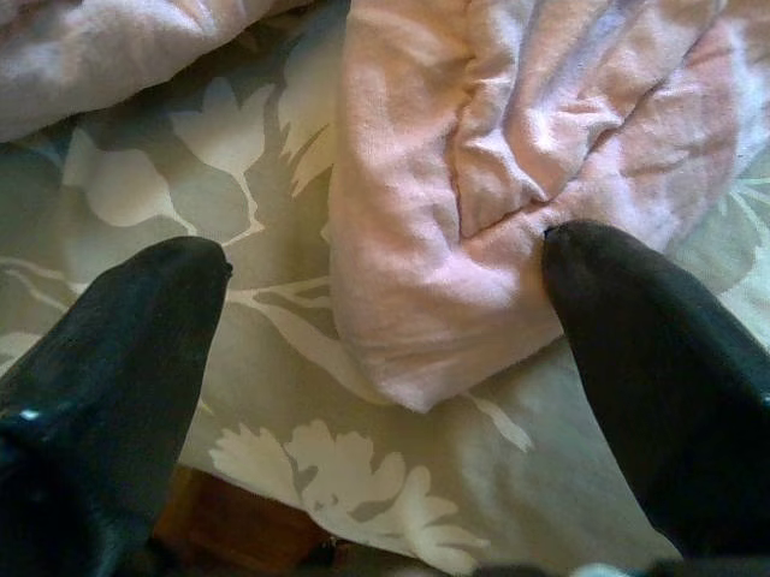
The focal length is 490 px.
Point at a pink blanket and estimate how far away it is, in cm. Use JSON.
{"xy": [501, 120], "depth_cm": 9.6}
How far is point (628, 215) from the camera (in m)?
0.103
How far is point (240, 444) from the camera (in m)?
0.157
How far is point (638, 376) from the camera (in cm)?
7.2
